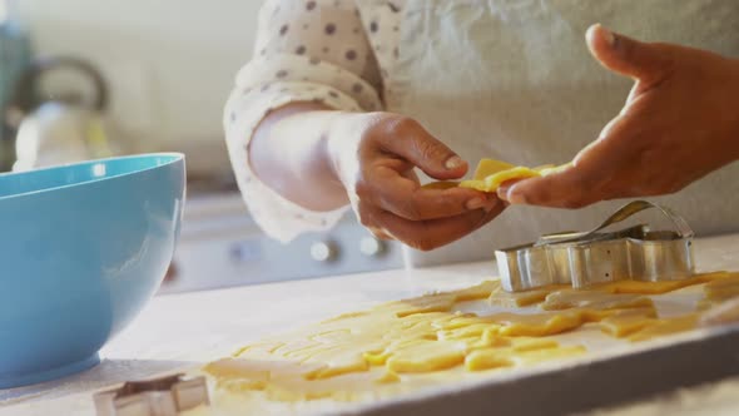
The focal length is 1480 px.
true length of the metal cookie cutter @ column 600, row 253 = 10.1cm
